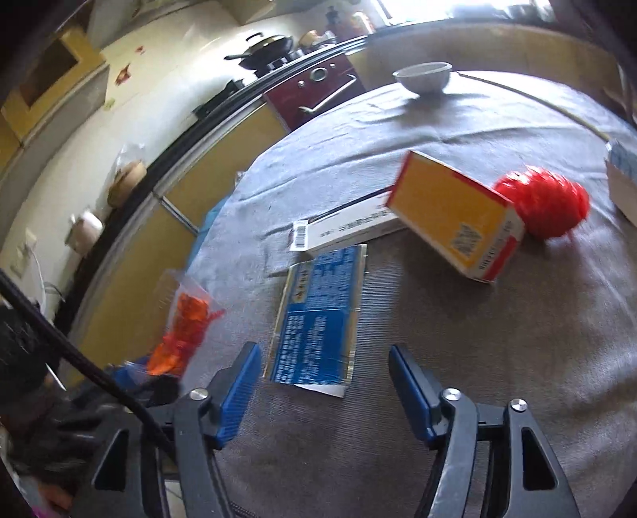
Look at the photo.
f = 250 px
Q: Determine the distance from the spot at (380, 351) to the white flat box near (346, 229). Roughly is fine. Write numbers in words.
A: Ten centimetres.
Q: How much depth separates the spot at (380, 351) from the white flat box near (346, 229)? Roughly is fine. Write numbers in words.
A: Five centimetres.
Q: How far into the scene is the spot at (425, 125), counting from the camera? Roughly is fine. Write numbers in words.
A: Twenty-seven centimetres.
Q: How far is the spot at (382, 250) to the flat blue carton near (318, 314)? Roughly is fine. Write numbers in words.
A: Nine centimetres.
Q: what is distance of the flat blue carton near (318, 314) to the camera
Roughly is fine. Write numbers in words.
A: Fourteen centimetres.
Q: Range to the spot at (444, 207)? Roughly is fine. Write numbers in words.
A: Twelve centimetres.
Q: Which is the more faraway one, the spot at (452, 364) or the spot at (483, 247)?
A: The spot at (452, 364).
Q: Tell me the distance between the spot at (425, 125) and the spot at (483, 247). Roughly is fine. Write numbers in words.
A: Twenty-seven centimetres.
